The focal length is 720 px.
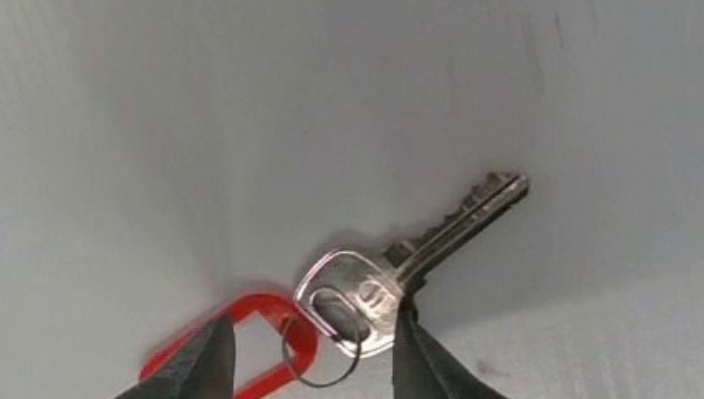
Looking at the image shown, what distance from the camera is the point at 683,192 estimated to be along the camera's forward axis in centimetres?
13.4

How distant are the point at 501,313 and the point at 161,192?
76 mm

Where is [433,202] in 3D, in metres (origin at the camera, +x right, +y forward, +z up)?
(0.016, 0.142, -0.001)

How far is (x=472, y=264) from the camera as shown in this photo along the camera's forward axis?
14.5cm

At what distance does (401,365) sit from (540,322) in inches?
1.25

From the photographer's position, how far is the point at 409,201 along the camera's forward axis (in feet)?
0.469

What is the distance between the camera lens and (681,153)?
5.20 inches

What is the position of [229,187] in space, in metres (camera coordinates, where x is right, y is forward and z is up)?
(-0.026, 0.148, 0.002)

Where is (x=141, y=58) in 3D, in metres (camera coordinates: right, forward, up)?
(-0.042, 0.142, 0.028)

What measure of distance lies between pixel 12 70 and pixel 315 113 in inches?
2.53

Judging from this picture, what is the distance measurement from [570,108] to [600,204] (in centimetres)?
2.0

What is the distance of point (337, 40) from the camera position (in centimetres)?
13.5

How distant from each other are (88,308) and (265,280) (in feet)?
0.148

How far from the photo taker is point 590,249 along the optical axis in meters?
0.140

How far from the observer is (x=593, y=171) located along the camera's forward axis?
13.6cm

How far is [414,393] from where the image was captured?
0.116 metres

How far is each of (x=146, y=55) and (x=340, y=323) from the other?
0.068 meters

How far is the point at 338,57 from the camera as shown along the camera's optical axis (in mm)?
136
